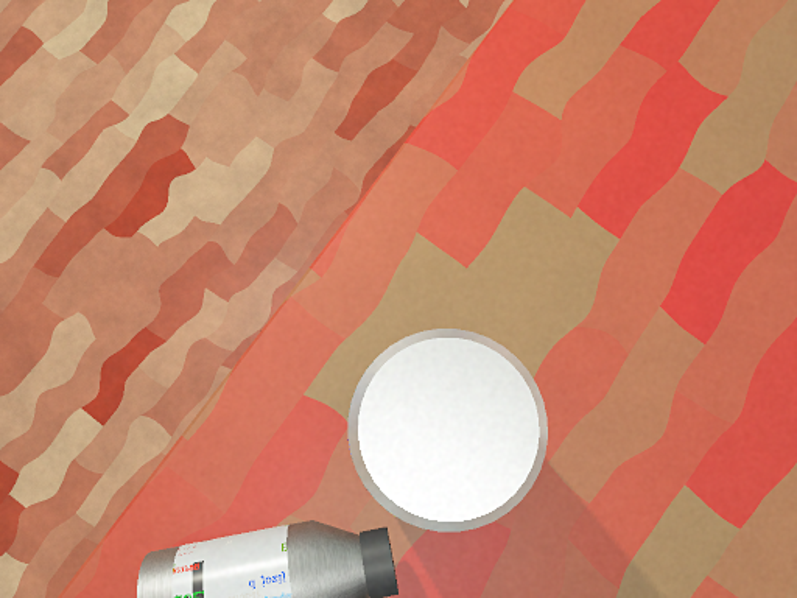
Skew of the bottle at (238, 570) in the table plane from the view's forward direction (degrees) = 74
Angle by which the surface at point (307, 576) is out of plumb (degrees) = 81
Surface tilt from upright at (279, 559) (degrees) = 59
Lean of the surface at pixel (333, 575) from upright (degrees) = 62
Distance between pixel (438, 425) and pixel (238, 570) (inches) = 5
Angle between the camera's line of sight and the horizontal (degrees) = 79
